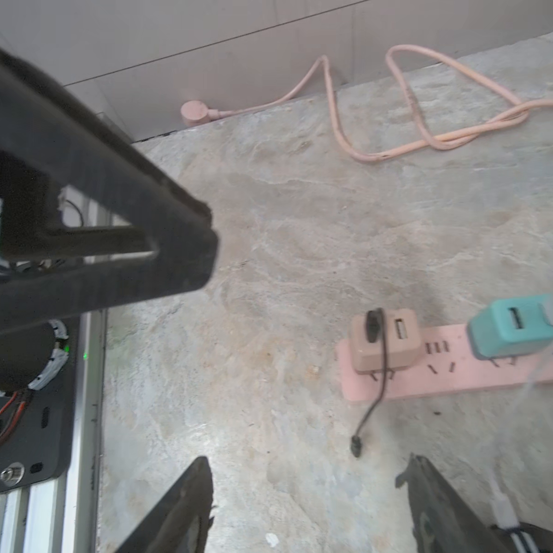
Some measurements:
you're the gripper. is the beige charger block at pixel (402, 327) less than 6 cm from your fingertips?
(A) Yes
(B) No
B
